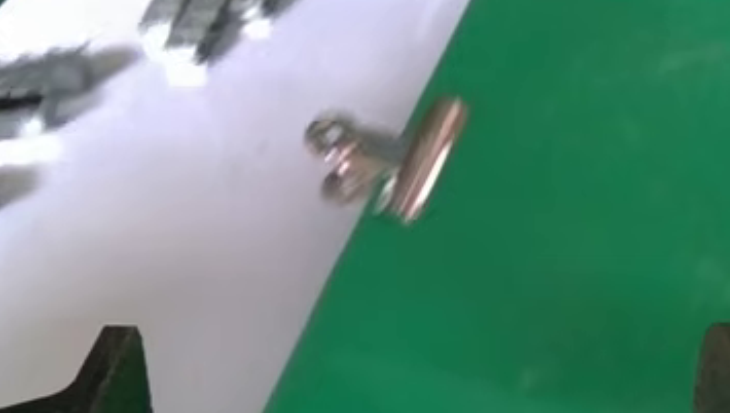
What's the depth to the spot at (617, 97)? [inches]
14.5 in
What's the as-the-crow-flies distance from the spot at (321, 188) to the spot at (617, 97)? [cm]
16.5 cm
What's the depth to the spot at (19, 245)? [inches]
18.5 in
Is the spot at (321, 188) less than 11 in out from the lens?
no
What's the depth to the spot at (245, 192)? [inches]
18.8 in
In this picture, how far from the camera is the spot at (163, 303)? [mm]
428 mm
